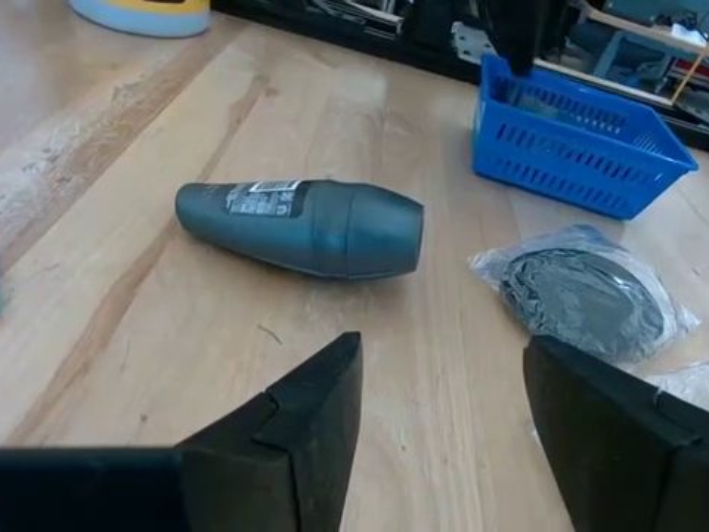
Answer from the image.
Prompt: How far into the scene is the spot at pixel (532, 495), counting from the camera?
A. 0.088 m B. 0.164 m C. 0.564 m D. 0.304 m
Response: B

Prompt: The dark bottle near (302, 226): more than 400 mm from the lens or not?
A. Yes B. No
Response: B

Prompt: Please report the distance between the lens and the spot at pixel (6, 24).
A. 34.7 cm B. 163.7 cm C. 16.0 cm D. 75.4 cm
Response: A

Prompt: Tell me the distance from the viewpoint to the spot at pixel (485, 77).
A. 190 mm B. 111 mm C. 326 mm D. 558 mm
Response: C

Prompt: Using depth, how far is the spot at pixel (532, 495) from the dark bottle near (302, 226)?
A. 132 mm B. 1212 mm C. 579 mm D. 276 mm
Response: A

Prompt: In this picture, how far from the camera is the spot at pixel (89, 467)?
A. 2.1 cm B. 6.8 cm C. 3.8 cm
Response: C

